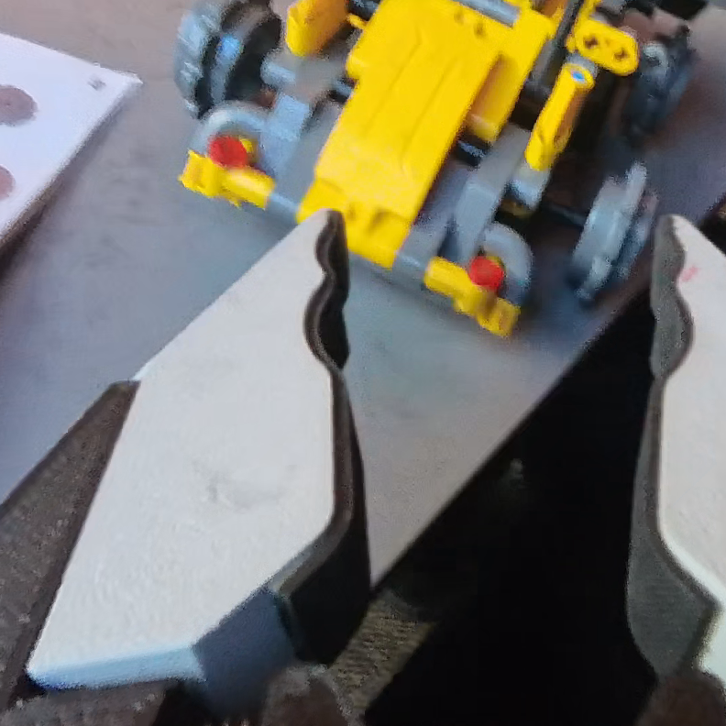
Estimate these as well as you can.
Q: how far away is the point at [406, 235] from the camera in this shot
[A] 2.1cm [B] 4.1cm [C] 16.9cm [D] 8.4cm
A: C
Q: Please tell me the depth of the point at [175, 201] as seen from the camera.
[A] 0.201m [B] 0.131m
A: A
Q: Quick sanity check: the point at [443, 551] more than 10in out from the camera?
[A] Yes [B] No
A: B
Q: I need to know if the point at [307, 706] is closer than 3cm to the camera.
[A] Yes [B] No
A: B
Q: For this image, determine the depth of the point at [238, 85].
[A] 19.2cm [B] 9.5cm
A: A
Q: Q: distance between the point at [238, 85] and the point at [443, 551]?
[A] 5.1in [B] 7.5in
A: A
